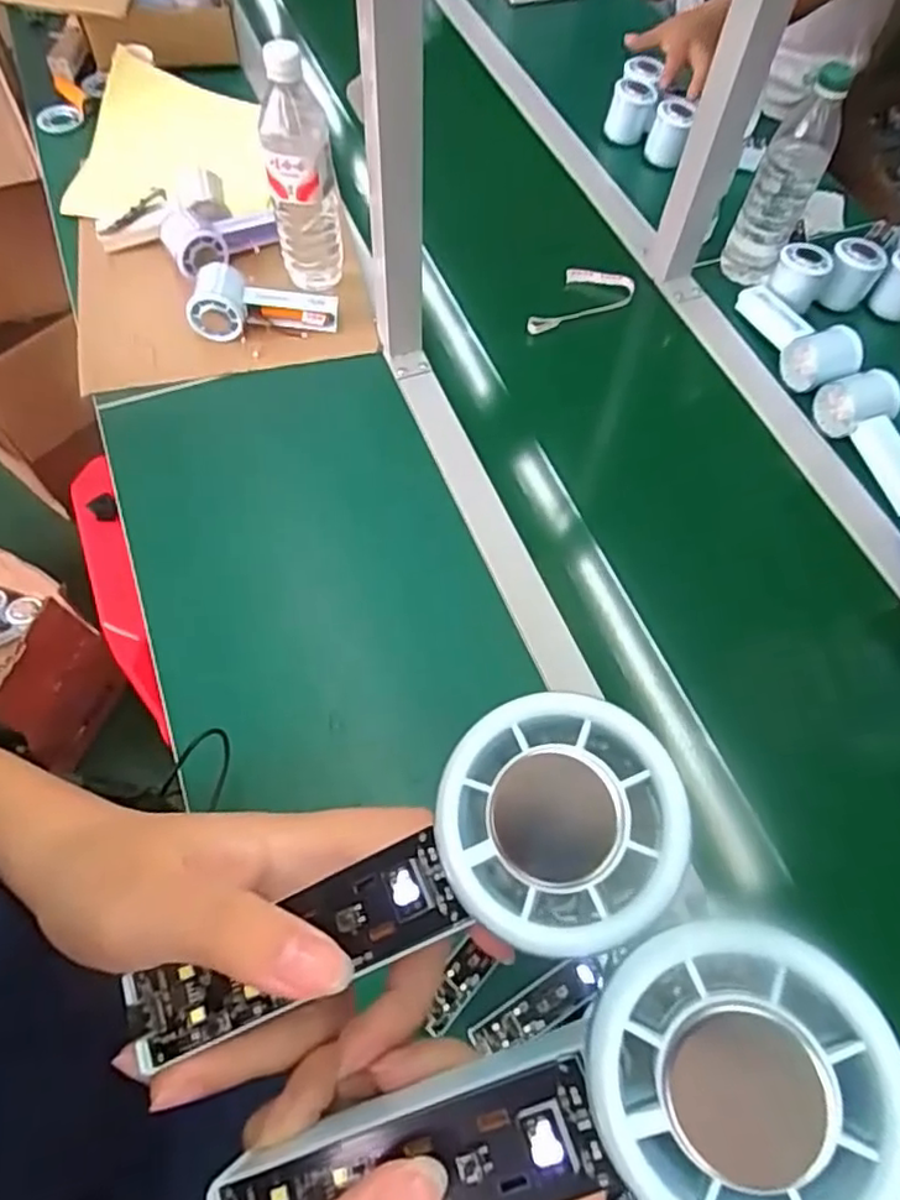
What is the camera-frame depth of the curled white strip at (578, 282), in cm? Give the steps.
Edges: (526, 322), (635, 287)
True size across the view ≈ 13.0 cm
Size in pixels = sqrt((635 - 526)^2 + (322 - 287)^2) = 114 px
Focal length ≈ 710 px
Depth = focal length * true size / size in pixels = 710 * 13.0 / 114 = 81.0 cm
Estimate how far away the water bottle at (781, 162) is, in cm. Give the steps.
Edges: (844, 63), (733, 284)
True size across the view ≈ 26.6 cm
Size in pixels = sqrt((844 - 733)^2 + (284 - 63)^2) = 247 px
Depth = focal length * true size / size in pixels = 710 * 26.6 / 247 = 76.5 cm
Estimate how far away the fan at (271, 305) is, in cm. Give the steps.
Edges: (193, 288), (337, 330)
True size across the view ≈ 15.8 cm
Size in pixels = sqrt((337 - 193)^2 + (330 - 288)^2) = 150 px
Depth = focal length * true size / size in pixels = 710 * 15.8 / 150 = 74.8 cm
